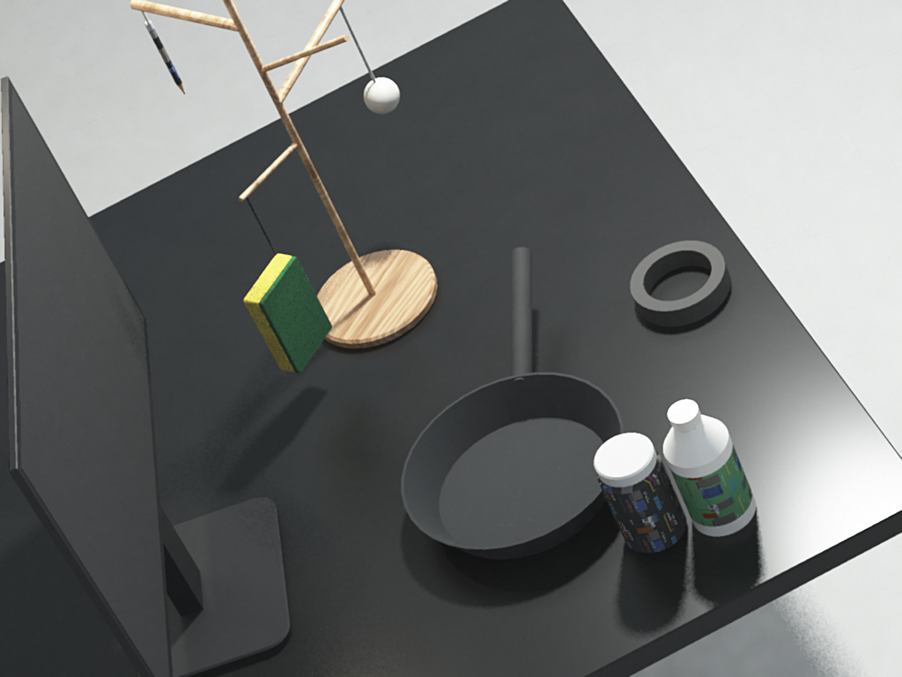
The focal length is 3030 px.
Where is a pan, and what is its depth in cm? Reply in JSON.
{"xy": [512, 453], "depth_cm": 316.6}
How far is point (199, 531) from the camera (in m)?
3.23
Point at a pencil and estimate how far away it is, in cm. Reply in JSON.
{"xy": [164, 55], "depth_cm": 325.5}
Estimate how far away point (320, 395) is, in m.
3.34
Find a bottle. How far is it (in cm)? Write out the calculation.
Location: (707, 472)
Edges: (674, 480), (736, 454)
Size in the image = √((736 − 674)² + (480 − 454)²) = 67 px
Actual size ≈ 6.5 cm
Distance = focal length × actual size ÷ size in the image = 3030 × 6.5 ÷ 67 = 294.0 cm
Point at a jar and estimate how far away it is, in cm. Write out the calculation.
Location: (639, 493)
Edges: (615, 436), (663, 550)
Size in the image = √((663 − 615)² + (550 − 436)²) = 124 px
Actual size ≈ 12.6 cm
Distance = focal length × actual size ÷ size in the image = 3030 × 12.6 ÷ 124 = 307.9 cm
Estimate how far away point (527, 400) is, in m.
3.19
